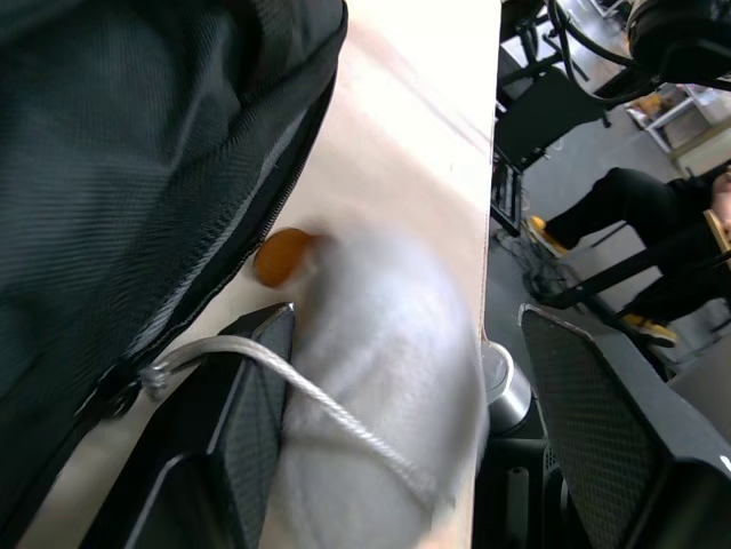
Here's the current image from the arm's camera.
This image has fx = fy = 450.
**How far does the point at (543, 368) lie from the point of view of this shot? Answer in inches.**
3.3 in

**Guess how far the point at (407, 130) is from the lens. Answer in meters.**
0.232 m

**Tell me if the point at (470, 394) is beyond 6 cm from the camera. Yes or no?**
yes

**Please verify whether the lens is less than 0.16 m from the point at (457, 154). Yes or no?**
no

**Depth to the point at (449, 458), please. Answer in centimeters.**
8.6 cm

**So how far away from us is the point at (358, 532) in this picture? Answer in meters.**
0.080 m

